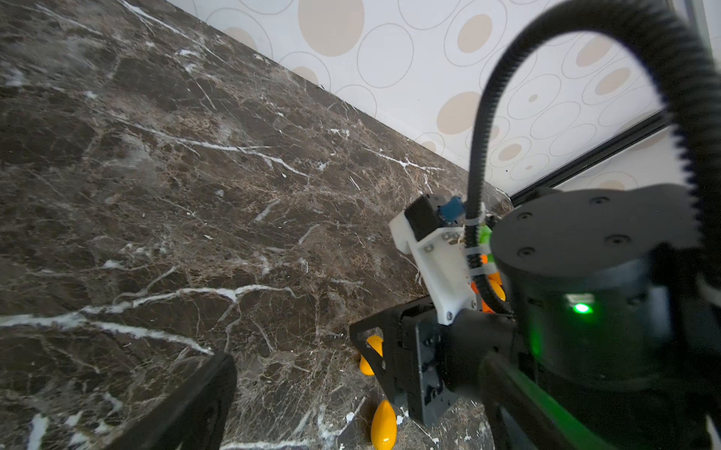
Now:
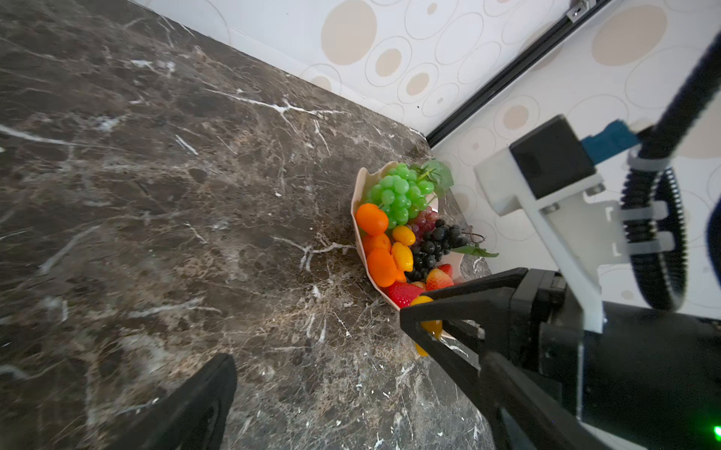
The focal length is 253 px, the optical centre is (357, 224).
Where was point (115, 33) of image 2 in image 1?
[324, 112]
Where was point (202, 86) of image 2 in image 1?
[362, 146]
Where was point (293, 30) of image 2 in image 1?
[419, 109]
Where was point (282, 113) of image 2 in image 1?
[404, 167]
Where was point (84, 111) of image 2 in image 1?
[313, 158]
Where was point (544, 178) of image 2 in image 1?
moved
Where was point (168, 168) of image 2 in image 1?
[347, 197]
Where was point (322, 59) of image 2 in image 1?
[434, 129]
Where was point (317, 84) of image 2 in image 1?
[426, 146]
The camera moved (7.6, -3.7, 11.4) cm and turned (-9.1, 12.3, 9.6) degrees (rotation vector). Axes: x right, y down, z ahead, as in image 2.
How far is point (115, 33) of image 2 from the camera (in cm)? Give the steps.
Match in image 1: (324, 112)
Lens distortion: small, but non-square pixels can throw off triangulation
Depth ≈ 26.9 cm
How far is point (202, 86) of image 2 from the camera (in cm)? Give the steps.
Match in image 1: (362, 146)
Lens distortion: small, but non-square pixels can throw off triangulation
Depth ≈ 31.2 cm
